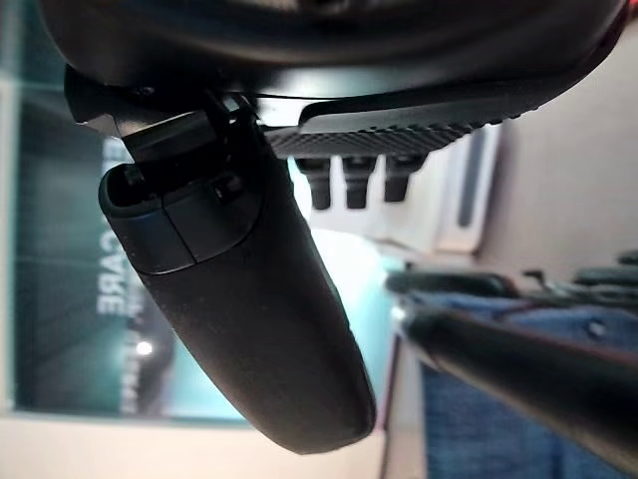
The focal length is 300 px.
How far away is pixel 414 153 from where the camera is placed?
95mm

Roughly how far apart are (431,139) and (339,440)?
0.278ft

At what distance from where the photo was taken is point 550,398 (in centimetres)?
9.8

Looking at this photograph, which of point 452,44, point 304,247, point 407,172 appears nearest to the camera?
point 452,44

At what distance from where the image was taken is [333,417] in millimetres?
79

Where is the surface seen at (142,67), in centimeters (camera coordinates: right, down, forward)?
(-2.6, -2.7, 4.5)

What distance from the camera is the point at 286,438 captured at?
0.08m

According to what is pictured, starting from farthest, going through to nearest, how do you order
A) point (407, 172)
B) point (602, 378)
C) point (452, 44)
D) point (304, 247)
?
1. point (407, 172)
2. point (602, 378)
3. point (304, 247)
4. point (452, 44)

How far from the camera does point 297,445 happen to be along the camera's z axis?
81 millimetres

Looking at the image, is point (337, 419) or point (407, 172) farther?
point (407, 172)

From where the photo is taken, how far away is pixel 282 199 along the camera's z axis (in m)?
0.06

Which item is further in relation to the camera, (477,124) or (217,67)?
(477,124)

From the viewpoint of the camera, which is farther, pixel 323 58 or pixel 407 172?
pixel 407 172

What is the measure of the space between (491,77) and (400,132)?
0.03m

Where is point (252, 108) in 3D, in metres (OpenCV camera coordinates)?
(-0.013, -0.028, 0.060)

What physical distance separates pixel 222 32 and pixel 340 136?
0.04 meters

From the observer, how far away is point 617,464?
0.08 metres

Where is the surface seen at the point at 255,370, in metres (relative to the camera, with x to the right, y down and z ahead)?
(-0.014, 0.028, 0.070)

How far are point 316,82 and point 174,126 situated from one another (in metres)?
0.03

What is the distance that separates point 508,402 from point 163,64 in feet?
0.48

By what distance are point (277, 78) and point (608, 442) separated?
0.12 m

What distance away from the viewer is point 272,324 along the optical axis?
65mm

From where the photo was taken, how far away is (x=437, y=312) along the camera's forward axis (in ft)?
0.56
